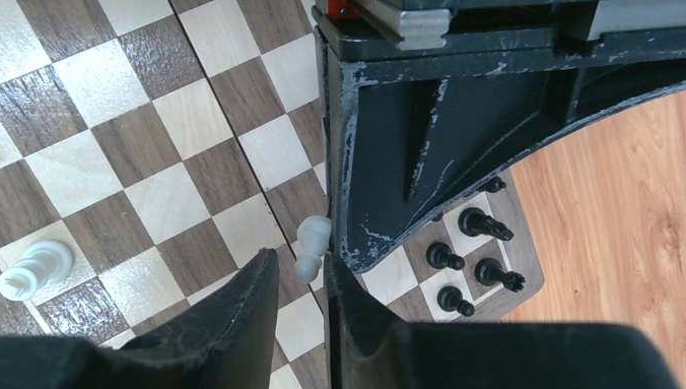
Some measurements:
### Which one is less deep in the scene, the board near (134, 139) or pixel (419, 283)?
the board near (134, 139)

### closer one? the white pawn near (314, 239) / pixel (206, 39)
the white pawn near (314, 239)

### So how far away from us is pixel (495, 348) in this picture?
roughly 3.3 centimetres

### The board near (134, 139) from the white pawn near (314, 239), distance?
roughly 10.6 centimetres

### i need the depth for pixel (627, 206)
roughly 35.1 centimetres

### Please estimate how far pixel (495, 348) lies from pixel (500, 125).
roughly 10.5 centimetres

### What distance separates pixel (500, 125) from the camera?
roughly 12.8 centimetres

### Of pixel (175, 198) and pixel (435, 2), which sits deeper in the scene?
pixel (175, 198)

